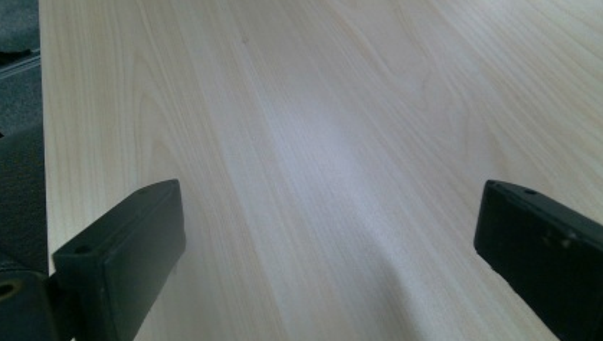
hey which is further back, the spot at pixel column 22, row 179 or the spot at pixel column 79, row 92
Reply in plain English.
The spot at pixel column 22, row 179 is further away.
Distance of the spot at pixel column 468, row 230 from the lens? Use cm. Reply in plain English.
The camera is 16.1 cm from the spot at pixel column 468, row 230.
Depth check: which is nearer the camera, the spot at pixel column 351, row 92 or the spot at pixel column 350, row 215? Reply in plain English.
That's the spot at pixel column 350, row 215.
